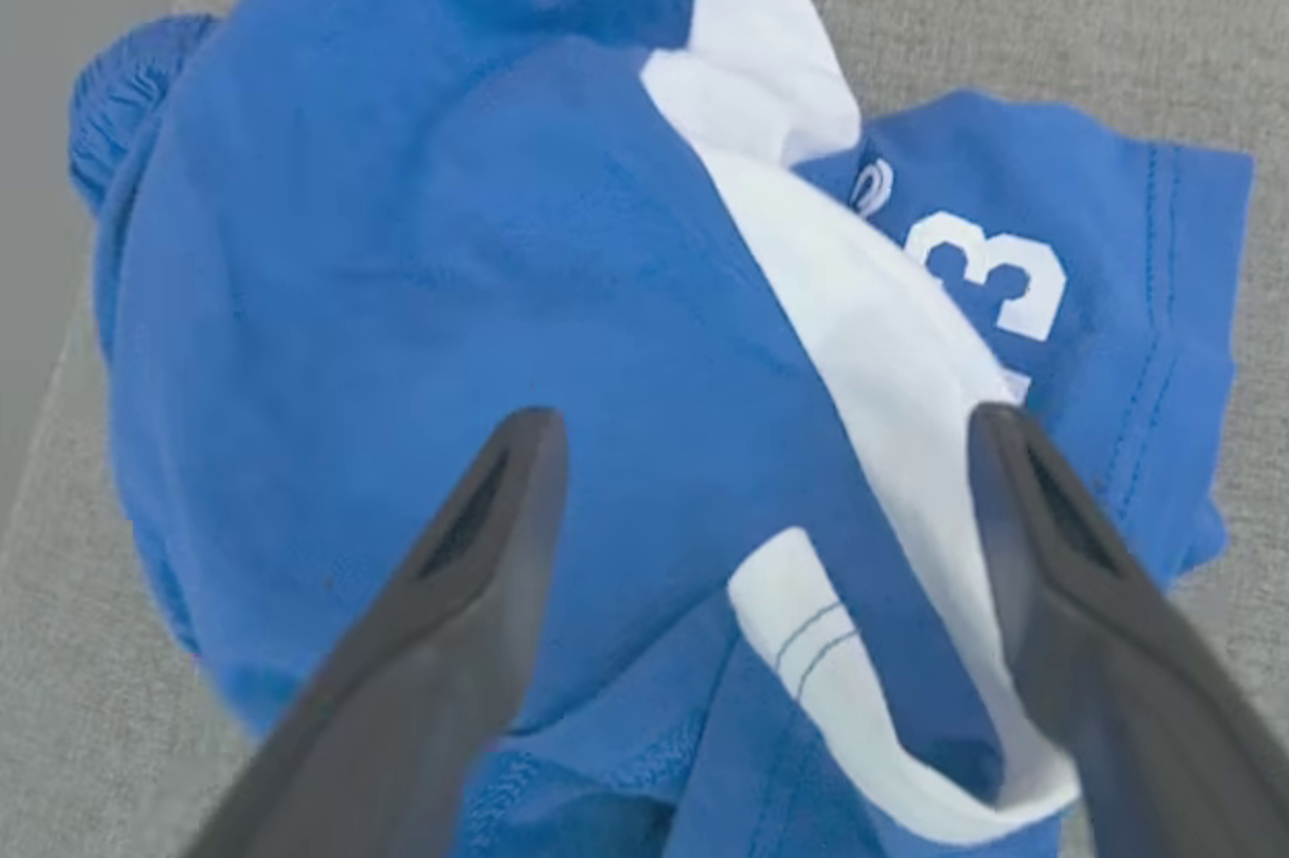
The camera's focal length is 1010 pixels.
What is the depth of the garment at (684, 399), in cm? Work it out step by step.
True size ≈ 20.3 cm
Opposite edges: (181, 640), (1203, 151)
Size in pixels = √((1203 - 181)² + (640 - 151)²) = 1133 px
Depth = focal length × true size / size in pixels = 1010 × 20.3 / 1133 = 18.1 cm
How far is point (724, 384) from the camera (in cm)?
16.9
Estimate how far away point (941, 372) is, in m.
0.159
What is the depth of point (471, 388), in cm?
16.8
